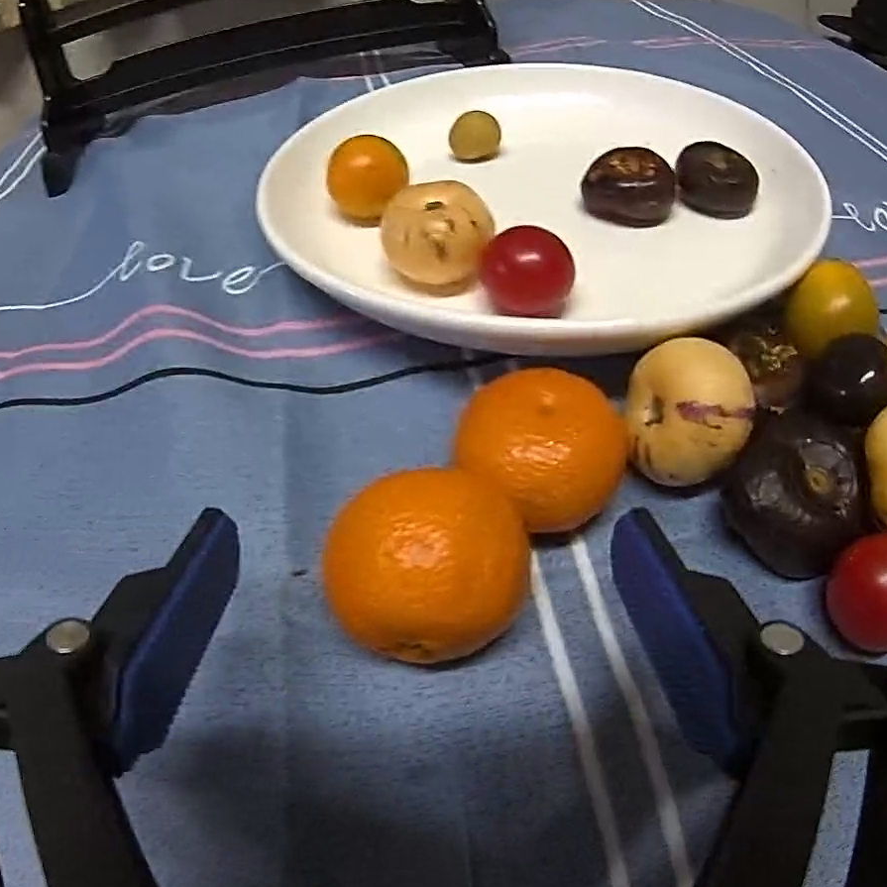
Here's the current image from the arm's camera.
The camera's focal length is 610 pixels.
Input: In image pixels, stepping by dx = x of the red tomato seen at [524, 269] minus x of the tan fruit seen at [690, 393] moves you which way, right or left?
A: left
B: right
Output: A: left
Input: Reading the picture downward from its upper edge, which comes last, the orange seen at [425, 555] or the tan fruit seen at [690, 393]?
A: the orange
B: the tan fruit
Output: A: the orange
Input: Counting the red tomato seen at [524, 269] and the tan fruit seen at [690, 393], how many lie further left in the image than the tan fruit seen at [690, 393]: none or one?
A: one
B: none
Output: A: one
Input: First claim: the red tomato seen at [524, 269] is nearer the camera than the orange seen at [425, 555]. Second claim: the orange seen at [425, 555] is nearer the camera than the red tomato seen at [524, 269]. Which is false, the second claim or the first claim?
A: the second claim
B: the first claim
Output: B: the first claim
